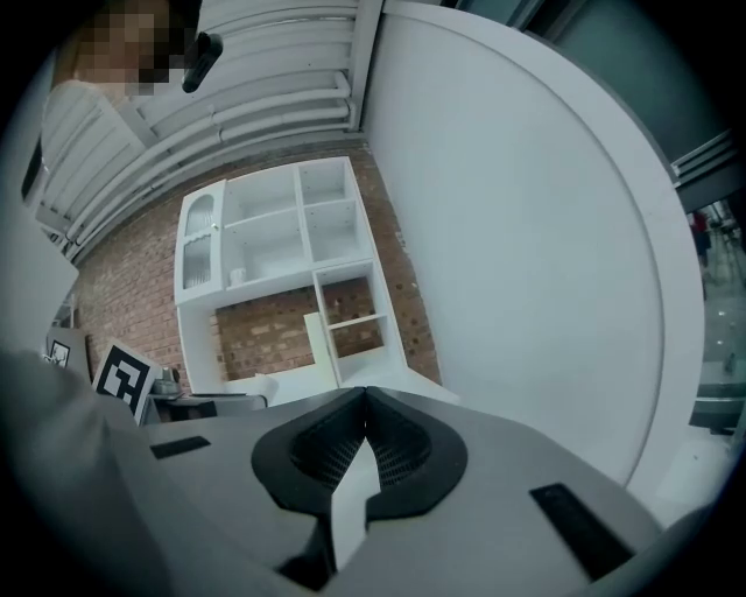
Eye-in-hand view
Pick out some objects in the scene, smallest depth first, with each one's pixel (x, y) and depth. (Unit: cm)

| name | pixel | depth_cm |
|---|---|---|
| white cup | [266, 386] | 18.7 |
| white cup | [238, 276] | 65.1 |
| white cabinet | [261, 233] | 79.7 |

